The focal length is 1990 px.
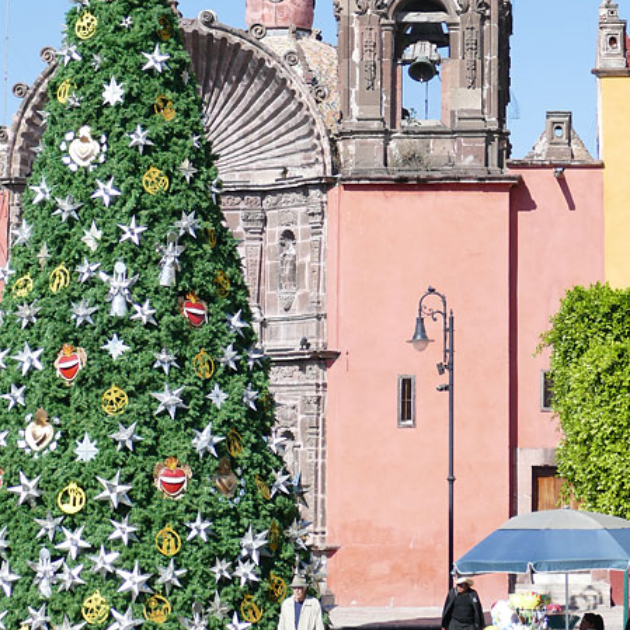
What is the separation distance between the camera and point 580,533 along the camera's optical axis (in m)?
17.8

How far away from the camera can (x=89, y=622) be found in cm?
1867

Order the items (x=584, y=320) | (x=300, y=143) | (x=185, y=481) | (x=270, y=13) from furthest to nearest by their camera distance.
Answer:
1. (x=270, y=13)
2. (x=300, y=143)
3. (x=584, y=320)
4. (x=185, y=481)

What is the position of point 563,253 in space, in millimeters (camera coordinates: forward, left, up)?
(33109, -4130, 1028)

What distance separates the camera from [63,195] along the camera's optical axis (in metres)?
19.8

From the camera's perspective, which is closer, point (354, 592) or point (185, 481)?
point (185, 481)

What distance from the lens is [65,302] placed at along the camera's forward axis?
19.4m

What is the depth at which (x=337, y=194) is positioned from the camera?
109 feet

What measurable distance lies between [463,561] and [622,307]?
35.2 feet

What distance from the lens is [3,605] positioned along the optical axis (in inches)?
747

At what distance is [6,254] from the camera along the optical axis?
33976 millimetres

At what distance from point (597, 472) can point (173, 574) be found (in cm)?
963

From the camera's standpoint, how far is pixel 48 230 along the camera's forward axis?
64.7ft

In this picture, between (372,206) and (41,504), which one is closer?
(41,504)

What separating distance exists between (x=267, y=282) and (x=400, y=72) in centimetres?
433

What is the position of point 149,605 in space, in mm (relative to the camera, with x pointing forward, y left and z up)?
(18776, 1562, -2740)

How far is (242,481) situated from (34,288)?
282cm

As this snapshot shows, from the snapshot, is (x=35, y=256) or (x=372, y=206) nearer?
(x=35, y=256)

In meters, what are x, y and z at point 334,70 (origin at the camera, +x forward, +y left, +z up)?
(41.75, -0.41, 5.14)

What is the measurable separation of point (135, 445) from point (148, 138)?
3.12m

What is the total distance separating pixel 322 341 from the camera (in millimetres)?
33373

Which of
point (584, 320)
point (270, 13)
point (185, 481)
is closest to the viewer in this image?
point (185, 481)

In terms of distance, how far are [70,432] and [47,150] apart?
2.98 m
